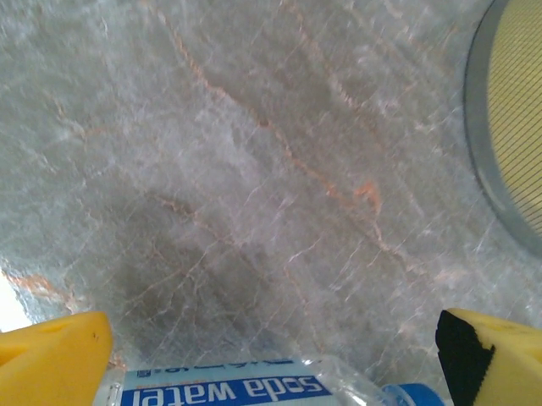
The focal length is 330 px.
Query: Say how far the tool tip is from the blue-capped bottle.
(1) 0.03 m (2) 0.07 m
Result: (2) 0.07 m
